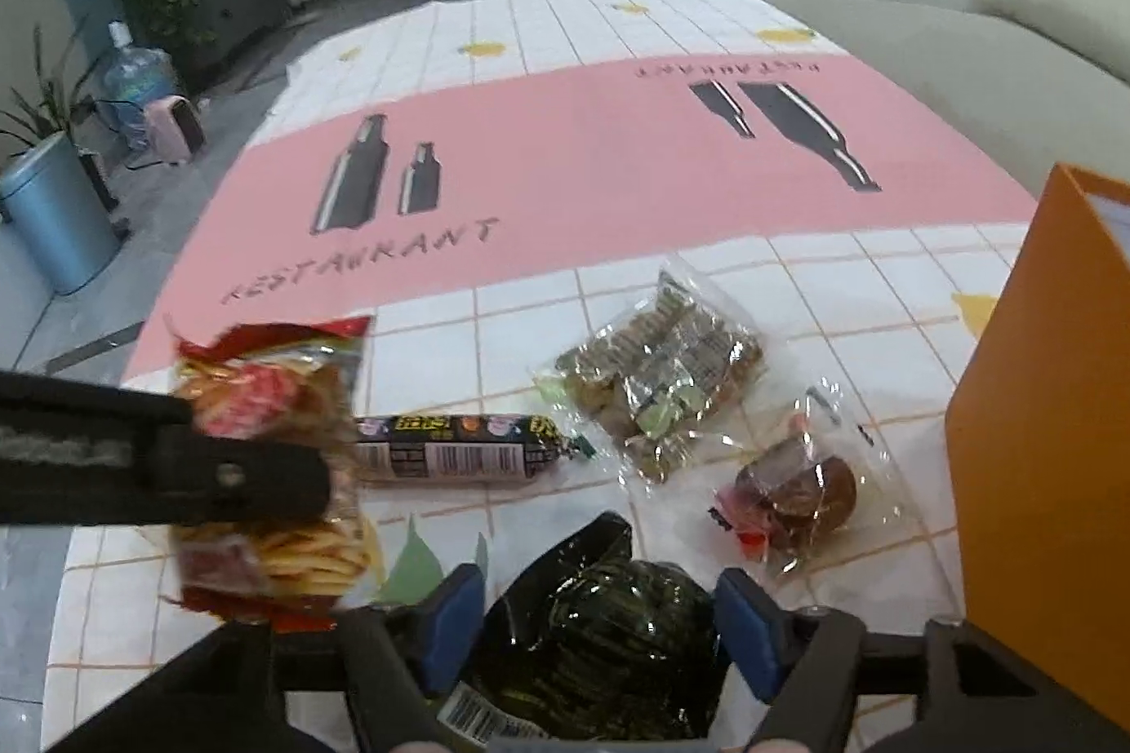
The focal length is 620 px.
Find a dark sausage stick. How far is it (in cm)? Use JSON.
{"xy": [457, 449], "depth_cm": 20.3}
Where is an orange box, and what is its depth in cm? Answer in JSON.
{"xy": [1102, 458], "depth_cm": 10.8}
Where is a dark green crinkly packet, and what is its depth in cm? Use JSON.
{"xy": [612, 645], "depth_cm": 13.0}
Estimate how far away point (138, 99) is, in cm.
158.7
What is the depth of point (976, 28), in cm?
56.5
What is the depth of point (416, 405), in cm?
24.3
